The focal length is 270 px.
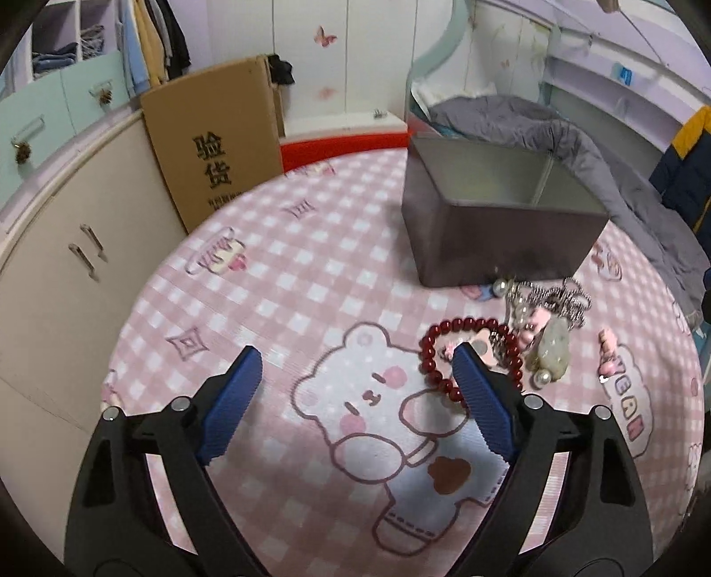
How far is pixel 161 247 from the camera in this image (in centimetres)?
79.8

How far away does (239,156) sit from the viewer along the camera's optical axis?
33.10 inches

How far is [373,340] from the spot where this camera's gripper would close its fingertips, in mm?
24

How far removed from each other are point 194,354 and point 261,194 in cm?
16.8

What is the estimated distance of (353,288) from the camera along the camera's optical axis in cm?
17.6

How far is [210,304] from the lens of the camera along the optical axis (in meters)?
0.17

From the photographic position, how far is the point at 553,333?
0.14m

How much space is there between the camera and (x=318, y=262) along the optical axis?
0.625 feet

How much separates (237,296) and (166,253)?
0.91 m

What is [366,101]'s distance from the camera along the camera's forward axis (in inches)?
55.68

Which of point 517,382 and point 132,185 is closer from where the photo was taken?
point 517,382

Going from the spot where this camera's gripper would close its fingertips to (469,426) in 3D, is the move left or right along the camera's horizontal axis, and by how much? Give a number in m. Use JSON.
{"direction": "right", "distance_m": 0.057}

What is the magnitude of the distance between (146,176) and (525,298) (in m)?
1.04

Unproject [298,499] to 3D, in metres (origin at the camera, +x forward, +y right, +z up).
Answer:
(0.093, -0.027, -0.104)

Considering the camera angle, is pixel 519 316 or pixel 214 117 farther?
pixel 214 117

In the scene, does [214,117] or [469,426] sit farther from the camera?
[214,117]

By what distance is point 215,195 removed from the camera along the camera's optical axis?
36.05 inches

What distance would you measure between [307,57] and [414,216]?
151.9cm

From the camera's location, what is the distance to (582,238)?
5.69 inches

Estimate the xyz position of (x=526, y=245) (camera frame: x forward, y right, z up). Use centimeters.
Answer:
(14.9, 10.6, 1.8)

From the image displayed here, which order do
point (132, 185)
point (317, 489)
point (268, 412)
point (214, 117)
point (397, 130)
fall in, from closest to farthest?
point (317, 489), point (268, 412), point (132, 185), point (214, 117), point (397, 130)

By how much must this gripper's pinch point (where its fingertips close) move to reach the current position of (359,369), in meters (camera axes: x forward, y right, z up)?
(0.010, 0.001, -0.016)

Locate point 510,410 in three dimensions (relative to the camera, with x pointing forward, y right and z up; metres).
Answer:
(0.067, 0.047, -0.041)

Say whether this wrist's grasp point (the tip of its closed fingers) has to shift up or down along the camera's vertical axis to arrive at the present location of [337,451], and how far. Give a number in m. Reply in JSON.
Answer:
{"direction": "down", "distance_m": 0.049}

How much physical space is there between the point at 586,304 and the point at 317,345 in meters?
0.21

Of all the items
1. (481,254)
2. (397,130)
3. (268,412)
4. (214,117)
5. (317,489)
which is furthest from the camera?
(397,130)

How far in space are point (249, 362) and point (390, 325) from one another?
0.275 feet
